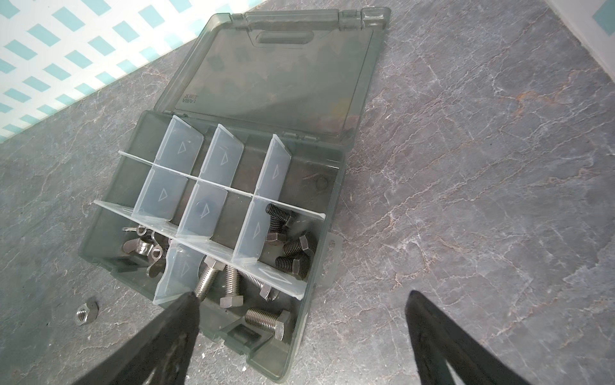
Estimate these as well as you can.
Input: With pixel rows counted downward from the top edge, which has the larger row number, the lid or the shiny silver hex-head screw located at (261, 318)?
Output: The shiny silver hex-head screw.
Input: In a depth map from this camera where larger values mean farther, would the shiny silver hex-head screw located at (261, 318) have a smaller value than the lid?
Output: Yes.
